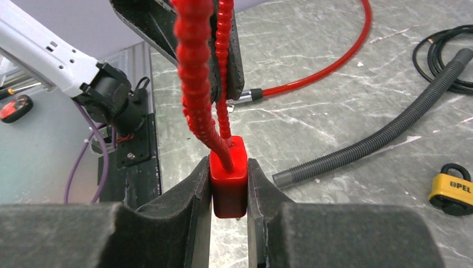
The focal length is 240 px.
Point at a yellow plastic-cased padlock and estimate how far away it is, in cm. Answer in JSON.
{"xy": [450, 196], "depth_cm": 30.0}
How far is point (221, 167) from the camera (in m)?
0.115
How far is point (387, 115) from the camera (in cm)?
40.7
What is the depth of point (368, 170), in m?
0.369
